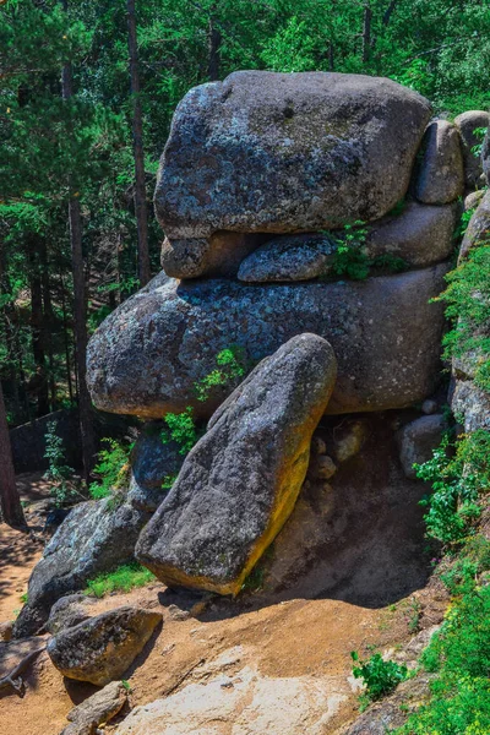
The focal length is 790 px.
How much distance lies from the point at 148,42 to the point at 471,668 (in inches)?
702

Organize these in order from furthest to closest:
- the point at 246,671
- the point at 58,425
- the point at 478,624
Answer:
1. the point at 58,425
2. the point at 246,671
3. the point at 478,624

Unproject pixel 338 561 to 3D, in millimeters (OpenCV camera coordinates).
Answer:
(1160, 2404, 9820)

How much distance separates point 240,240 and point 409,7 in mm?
11705

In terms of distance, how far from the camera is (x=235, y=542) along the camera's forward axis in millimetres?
9609

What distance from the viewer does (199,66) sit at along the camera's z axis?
21406mm

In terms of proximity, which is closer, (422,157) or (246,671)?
(246,671)

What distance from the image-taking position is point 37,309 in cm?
2405

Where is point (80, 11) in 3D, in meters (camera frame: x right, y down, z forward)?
(-4.96, -10.71, 23.88)

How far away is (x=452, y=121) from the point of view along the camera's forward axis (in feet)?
39.5

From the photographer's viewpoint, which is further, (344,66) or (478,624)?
(344,66)

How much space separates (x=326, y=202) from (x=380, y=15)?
11.7 metres

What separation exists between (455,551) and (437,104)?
812cm

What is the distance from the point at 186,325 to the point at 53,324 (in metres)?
13.5

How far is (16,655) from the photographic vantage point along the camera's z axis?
1054 cm

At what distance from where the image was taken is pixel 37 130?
14.7m

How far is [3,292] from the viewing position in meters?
22.5

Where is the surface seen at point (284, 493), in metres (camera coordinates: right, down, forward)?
(0.49, 1.56, 9.86)

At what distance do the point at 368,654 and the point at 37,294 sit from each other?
60.6 ft

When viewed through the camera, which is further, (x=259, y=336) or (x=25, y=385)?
(x=25, y=385)

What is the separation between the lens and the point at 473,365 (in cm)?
964

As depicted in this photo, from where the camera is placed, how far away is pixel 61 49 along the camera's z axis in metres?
14.1

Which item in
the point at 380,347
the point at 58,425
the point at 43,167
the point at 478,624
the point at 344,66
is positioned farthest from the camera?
the point at 58,425
